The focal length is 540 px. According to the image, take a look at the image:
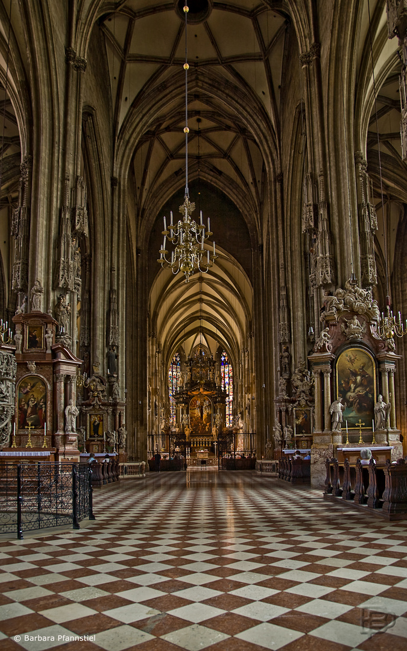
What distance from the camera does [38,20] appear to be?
48.2 feet

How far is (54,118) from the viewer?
15.4 m

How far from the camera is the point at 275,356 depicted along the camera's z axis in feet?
76.2

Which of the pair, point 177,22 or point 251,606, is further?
point 177,22

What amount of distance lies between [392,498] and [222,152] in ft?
84.9

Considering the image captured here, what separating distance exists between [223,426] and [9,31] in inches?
1867

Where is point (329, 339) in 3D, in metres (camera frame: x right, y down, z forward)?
(3.23, 0.35, 13.76)

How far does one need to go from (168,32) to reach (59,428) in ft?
58.9

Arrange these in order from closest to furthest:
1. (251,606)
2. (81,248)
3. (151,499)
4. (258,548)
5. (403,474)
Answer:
1. (251,606)
2. (258,548)
3. (403,474)
4. (151,499)
5. (81,248)

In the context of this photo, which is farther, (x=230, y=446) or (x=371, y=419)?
(x=230, y=446)

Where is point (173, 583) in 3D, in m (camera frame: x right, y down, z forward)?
(-0.24, 2.12, 4.41)

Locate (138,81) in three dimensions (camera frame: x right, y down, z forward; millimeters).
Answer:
(-2881, -10920, 23969)

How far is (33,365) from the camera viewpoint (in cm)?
1317

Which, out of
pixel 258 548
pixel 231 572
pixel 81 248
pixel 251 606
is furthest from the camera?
pixel 81 248

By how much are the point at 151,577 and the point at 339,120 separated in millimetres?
13930

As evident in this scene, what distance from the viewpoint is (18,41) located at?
16.1m

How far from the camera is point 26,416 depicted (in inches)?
518

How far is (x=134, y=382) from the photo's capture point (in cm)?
3022

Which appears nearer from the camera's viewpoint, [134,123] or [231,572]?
[231,572]

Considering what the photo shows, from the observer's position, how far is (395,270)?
93.0ft

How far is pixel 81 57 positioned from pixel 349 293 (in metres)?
11.1

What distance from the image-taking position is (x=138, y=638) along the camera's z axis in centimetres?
319

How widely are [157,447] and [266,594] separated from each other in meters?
38.4
